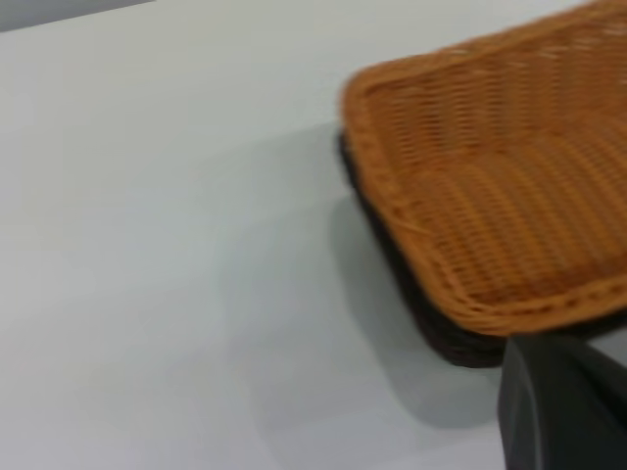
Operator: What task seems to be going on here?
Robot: The gripper may be about to pick up or place something near the baskets, though no clear action is visible.
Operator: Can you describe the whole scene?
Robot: An empty orange-brown woven basket sits on top of a darker one at the right side of a plain, pale surface. A dark, blurry shape, perhaps part of the gripper, pokes in at the bottom right corner. The rest of the surface is bare.
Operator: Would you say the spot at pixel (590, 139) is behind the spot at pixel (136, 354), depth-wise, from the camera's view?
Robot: Yes.
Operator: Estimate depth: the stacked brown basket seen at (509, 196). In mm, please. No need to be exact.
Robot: 506 millimetres.
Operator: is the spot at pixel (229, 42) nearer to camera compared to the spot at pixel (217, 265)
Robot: No.
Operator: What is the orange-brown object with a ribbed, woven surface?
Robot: A shallow woven basket
